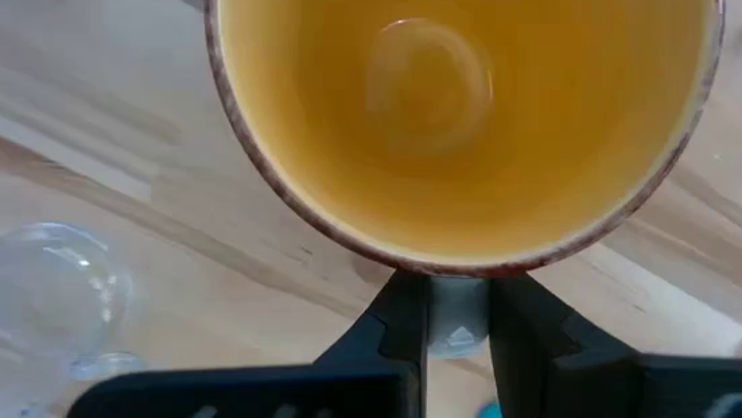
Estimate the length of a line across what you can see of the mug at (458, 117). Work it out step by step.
Physical size ≈ 7.3 cm
Edge pixels: (229, 117), (698, 117)
Size in the image = 698 - 229 = 469 px
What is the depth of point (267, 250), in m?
0.208
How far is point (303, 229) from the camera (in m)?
0.207
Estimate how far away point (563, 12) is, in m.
0.107
